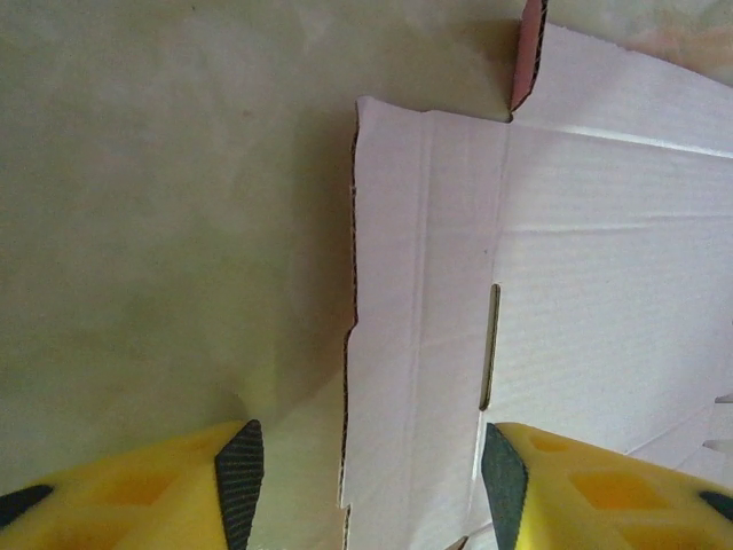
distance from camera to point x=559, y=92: 0.131 m
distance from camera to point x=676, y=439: 0.237 m
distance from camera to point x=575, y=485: 0.067 m
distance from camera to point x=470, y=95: 0.113 m
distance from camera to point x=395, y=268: 0.110 m
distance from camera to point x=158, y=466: 0.070 m
